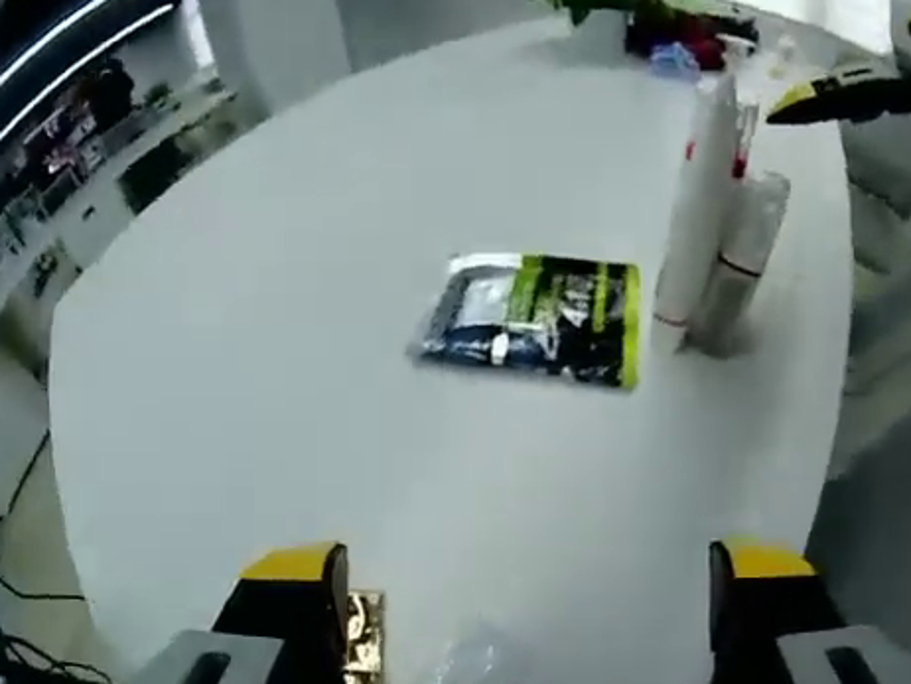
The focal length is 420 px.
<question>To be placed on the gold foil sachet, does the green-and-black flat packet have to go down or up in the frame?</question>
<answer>Down.</answer>
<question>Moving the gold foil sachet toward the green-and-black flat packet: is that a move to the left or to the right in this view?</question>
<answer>Right.</answer>
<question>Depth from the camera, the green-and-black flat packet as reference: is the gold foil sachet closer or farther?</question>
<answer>Closer.</answer>
